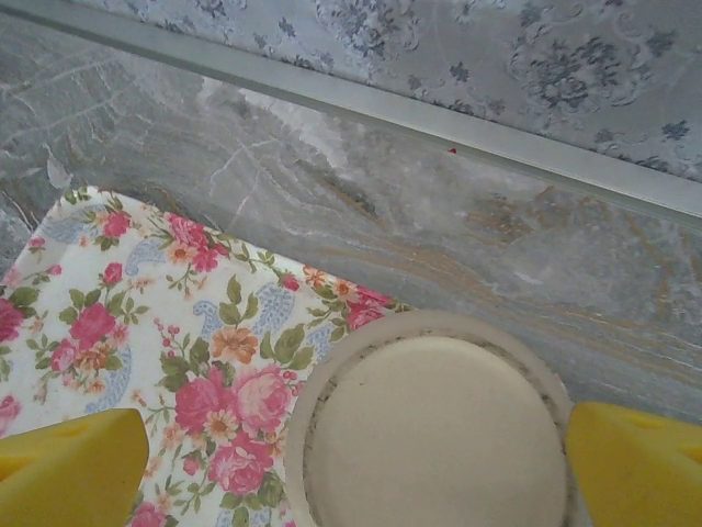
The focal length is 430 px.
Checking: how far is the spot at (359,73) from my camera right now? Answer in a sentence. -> The estimated depth of the spot at (359,73) from the camera is 28.2 cm.
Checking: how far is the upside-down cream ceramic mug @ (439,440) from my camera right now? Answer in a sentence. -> The estimated depth of the upside-down cream ceramic mug @ (439,440) from the camera is 10.8 cm.
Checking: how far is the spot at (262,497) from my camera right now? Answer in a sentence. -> The estimated depth of the spot at (262,497) from the camera is 19.7 cm.
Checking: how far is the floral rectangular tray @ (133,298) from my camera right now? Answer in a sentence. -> The estimated depth of the floral rectangular tray @ (133,298) from the camera is 24.0 cm.
